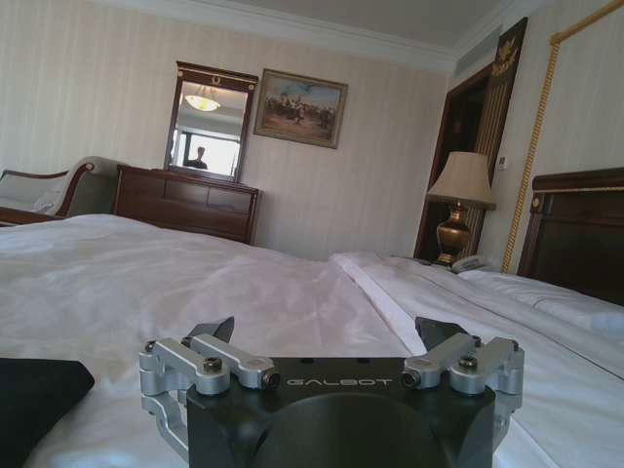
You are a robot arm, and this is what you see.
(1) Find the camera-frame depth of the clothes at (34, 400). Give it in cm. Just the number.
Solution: 35.0
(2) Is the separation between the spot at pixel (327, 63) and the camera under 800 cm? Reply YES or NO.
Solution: YES
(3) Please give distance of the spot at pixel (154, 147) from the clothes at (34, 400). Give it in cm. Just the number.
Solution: 355.1
